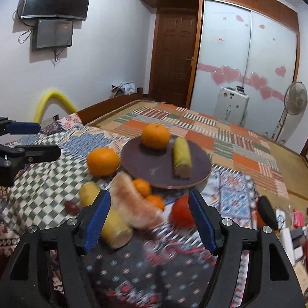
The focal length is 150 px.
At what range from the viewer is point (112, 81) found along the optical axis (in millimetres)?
1834

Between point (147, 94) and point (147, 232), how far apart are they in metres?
2.990

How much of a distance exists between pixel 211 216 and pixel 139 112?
3.636 ft

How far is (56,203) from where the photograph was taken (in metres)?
0.195

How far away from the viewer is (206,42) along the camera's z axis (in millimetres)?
1498

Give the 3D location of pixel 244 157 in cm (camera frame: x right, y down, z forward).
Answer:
(53.5, 1.5, 74.9)

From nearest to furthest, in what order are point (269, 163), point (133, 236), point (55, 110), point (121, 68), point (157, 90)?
1. point (133, 236)
2. point (269, 163)
3. point (55, 110)
4. point (121, 68)
5. point (157, 90)

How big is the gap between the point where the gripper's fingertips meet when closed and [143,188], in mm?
88

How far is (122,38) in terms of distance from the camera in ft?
5.253

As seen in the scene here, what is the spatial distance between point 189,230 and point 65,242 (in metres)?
0.188

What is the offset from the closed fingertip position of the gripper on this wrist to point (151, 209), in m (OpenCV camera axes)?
(0.001, 0.032, 0.050)

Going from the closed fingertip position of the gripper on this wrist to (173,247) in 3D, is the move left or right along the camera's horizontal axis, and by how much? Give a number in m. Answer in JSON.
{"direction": "right", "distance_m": 0.032}

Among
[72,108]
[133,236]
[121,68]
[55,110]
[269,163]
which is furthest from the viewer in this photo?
[121,68]

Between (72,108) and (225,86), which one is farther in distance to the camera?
(225,86)

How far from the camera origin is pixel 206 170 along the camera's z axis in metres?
0.282

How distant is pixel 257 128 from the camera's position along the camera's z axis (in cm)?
173.9

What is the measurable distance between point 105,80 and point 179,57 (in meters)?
1.440

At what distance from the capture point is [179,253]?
0.162 m

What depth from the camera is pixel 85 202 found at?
0.177 meters

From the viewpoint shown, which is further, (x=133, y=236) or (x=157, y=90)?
(x=157, y=90)

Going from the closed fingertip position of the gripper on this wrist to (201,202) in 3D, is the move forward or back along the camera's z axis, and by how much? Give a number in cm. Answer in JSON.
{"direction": "back", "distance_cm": 3.6}

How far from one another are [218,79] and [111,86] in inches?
59.08

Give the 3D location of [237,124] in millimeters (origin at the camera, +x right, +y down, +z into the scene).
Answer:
(1011, -356, 1539)

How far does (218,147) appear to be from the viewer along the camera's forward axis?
798 millimetres

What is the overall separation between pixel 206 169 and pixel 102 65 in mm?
1846

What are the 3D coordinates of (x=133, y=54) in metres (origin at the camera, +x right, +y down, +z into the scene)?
(-0.320, -1.663, 2.020)

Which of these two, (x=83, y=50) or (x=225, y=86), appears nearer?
(x=83, y=50)
